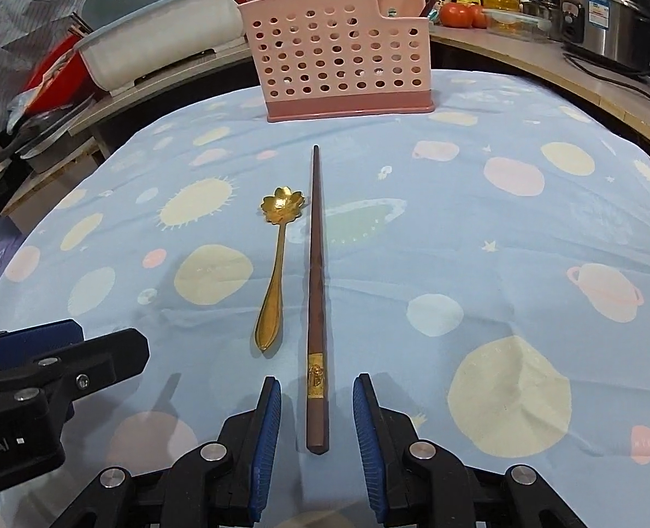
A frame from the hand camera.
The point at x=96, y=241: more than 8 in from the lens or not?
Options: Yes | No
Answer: Yes
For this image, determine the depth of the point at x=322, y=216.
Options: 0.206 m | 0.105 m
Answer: 0.206 m
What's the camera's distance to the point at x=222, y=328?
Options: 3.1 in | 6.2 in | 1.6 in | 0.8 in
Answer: 6.2 in
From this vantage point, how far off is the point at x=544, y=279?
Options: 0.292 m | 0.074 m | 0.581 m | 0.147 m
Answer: 0.147 m
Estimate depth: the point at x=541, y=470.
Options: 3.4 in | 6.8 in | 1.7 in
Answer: 3.4 in
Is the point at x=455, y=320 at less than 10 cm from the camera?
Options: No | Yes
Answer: No
